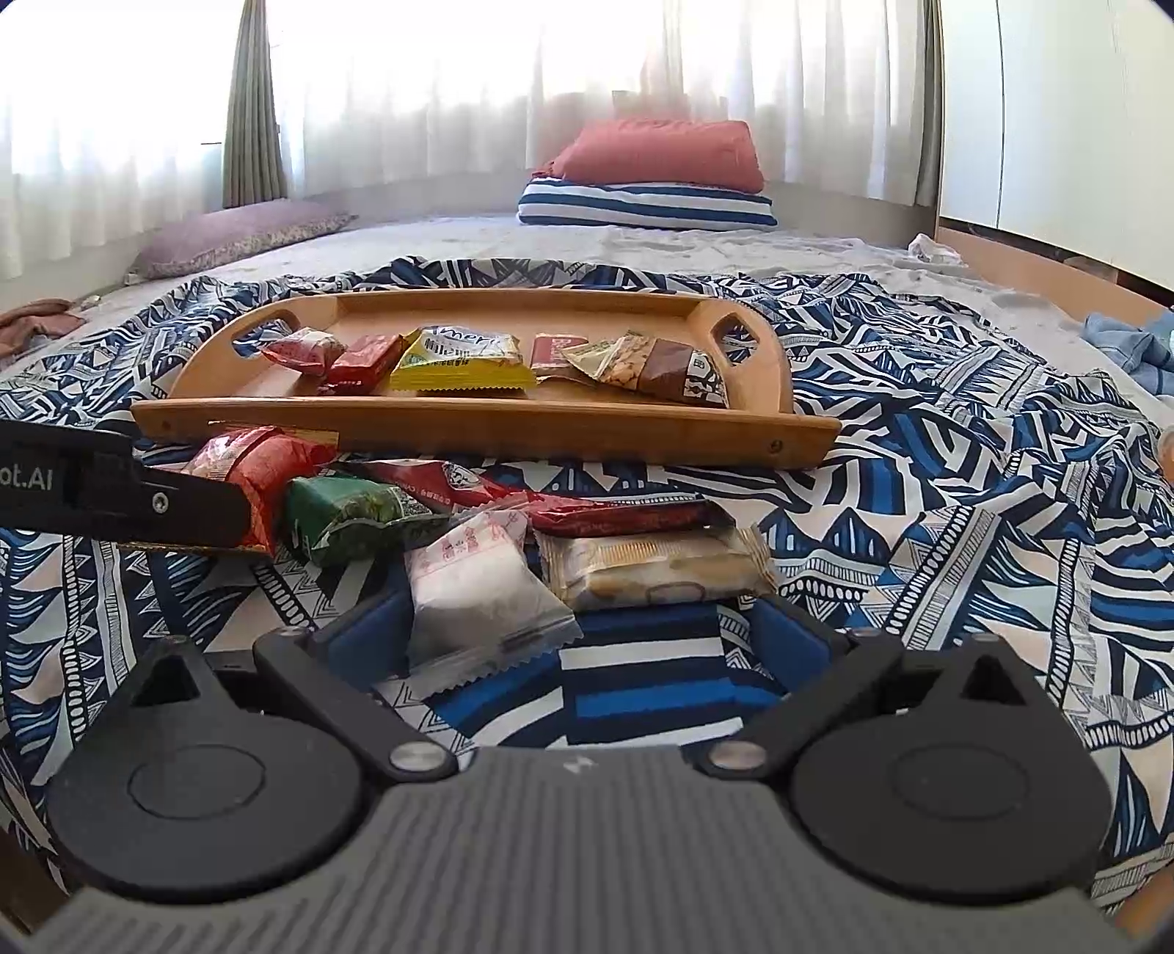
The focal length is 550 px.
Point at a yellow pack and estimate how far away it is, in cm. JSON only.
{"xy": [463, 364], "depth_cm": 27.8}
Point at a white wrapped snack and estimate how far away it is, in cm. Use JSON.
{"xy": [478, 588], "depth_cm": 13.7}
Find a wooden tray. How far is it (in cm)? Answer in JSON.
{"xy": [470, 434], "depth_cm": 23.8}
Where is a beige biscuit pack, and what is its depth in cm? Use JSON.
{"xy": [654, 566], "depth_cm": 15.5}
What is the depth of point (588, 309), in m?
0.44
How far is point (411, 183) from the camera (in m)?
1.56
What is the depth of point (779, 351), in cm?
27.8
